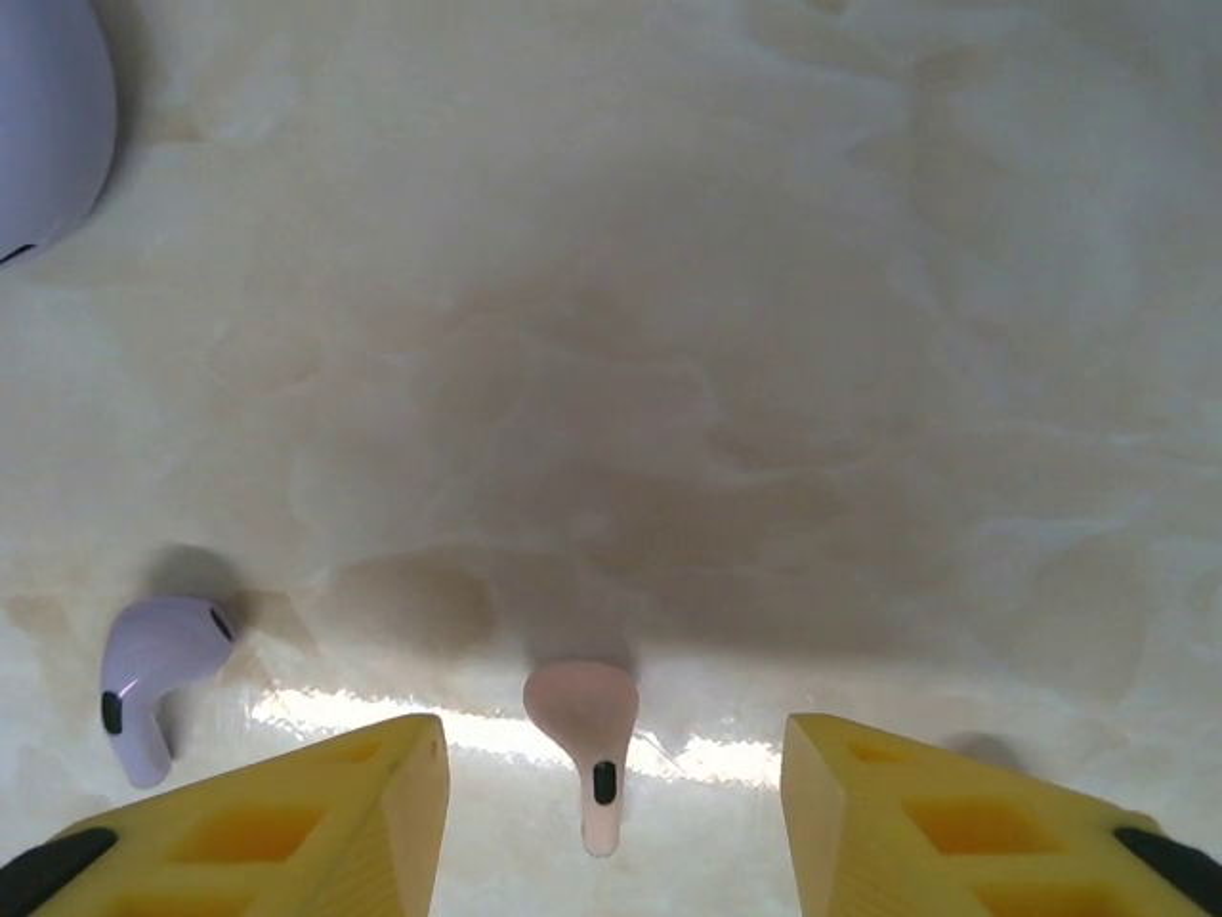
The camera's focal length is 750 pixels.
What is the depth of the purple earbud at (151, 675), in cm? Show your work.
Physical size ≈ 2.4 cm
Edges: (113, 749), (192, 599)
Size in pixels = √((192 − 113)² + (749 − 599)²) = 170 px
Depth = focal length × physical size / size in pixels = 750 × 2.4 / 170 = 10.6 cm
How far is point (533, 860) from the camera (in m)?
0.12
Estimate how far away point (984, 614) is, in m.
0.11
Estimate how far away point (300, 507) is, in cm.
11.0
